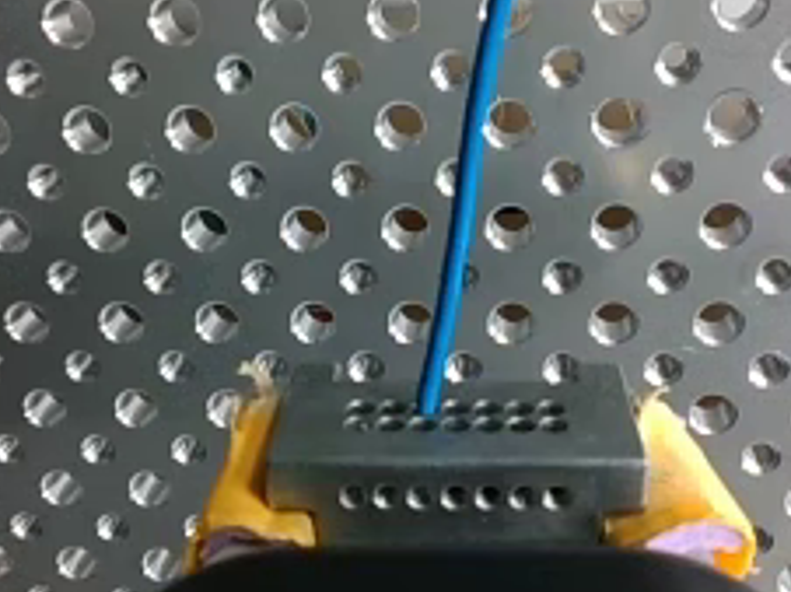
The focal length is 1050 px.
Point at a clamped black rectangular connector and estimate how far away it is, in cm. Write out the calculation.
Pixel: (509, 471)
Opposite edges: (271, 455), (642, 455)
Span in pixels = 642 - 271 = 371 px
Real span: about 4.5 cm
Distance from the camera = focal length * real span / span in pixels = 1050 * 4.5 / 371 = 12.7 cm
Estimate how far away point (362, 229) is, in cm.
20.4
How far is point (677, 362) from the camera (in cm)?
21.2
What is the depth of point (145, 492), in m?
0.235
